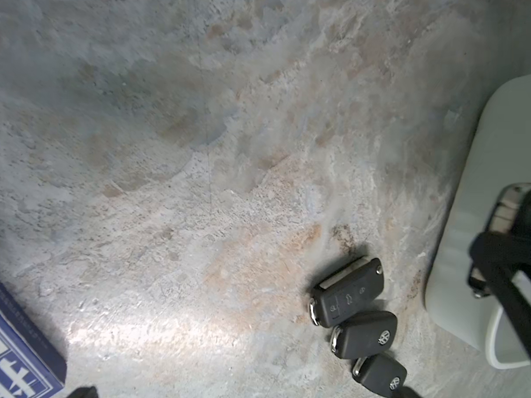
### From this photo, how wide is the black car key at (x=364, y=336)? Use cm. Digits only.
3.6

### Distance of the black car key at (x=364, y=336) from the lens? Use cm. Digits only.
23.3

